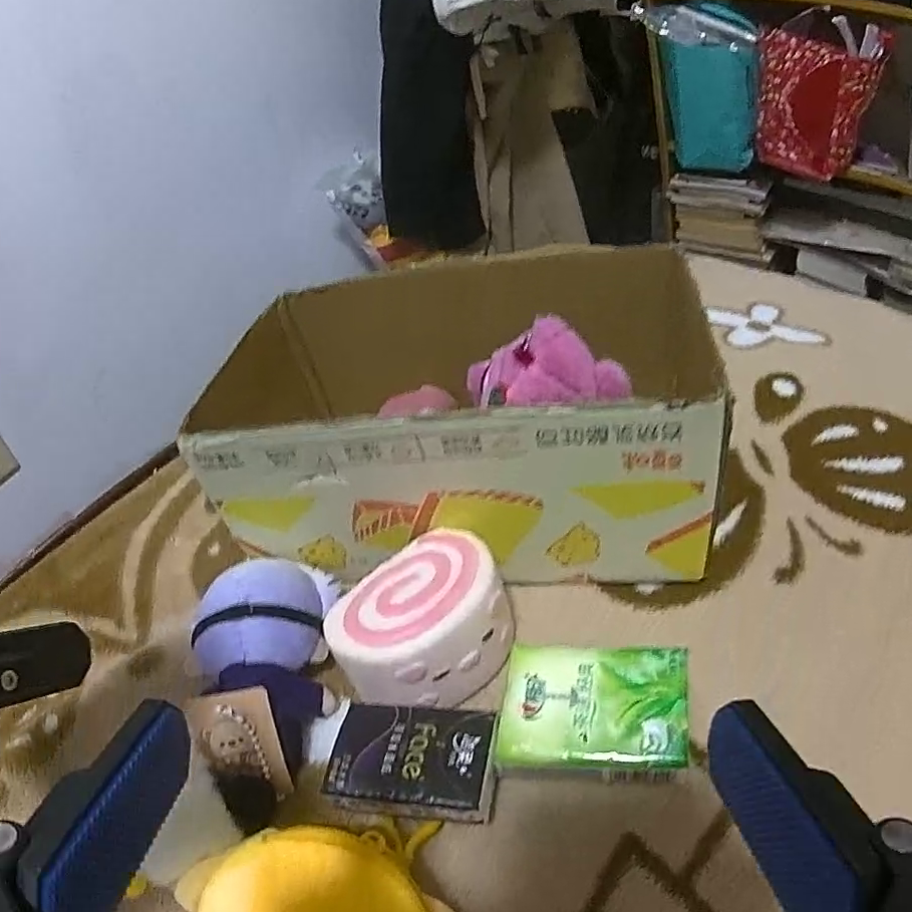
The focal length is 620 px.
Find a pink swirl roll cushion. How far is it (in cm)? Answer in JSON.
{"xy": [421, 629], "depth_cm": 23.9}
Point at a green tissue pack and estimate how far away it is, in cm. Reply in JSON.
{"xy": [597, 704], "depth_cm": 22.6}
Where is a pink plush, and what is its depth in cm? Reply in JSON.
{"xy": [547, 368], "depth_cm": 23.2}
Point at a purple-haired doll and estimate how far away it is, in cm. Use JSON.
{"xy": [261, 639], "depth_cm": 26.6}
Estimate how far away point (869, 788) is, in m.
0.195
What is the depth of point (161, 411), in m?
1.141
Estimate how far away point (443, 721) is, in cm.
24.2
